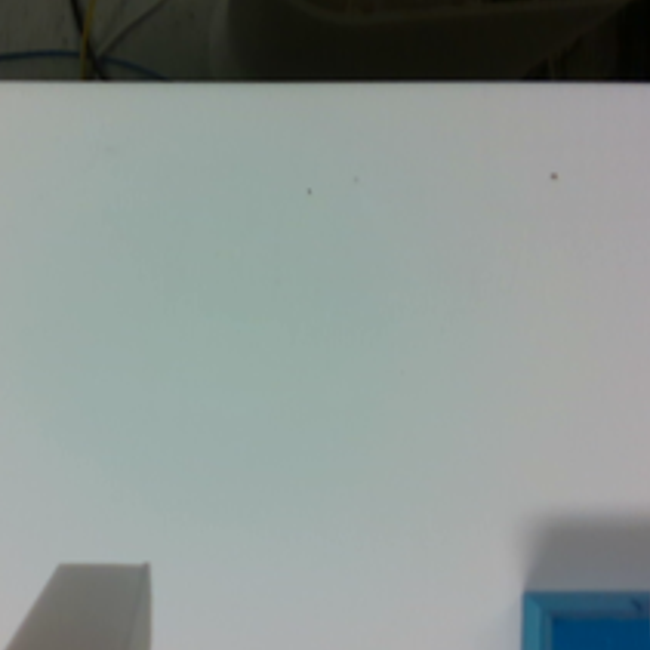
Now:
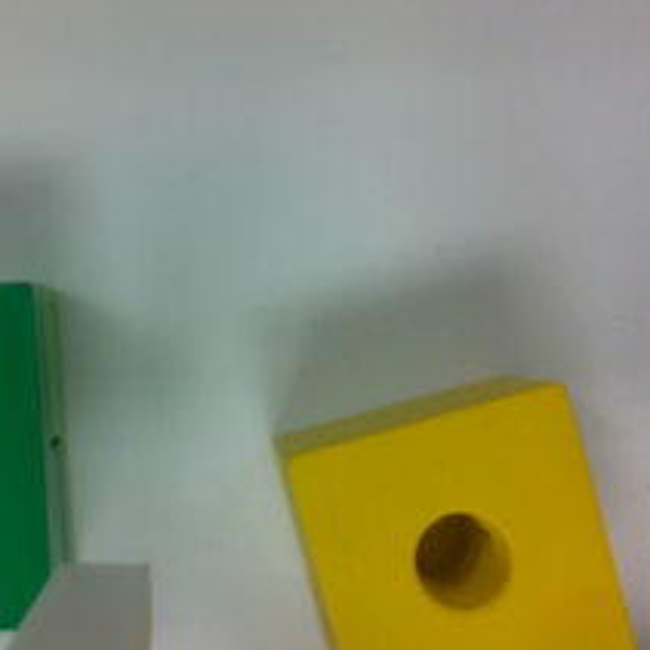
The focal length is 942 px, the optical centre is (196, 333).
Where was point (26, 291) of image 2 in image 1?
out of view
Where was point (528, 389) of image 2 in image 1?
out of view
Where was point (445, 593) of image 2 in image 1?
out of view
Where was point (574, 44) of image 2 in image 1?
[327, 642]
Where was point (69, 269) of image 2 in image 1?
out of view
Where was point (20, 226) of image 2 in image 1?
out of view
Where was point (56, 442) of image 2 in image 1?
out of view
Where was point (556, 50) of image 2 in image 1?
[317, 645]
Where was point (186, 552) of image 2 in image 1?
out of view
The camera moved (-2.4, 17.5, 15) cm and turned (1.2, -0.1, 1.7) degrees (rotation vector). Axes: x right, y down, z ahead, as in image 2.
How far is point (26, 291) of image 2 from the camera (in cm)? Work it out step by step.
Match in image 1: out of view, so can't triangulate
Depth by eye ≈ 16.5 cm
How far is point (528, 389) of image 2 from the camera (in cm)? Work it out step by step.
Match in image 1: out of view, so can't triangulate
Depth by eye ≈ 16.7 cm
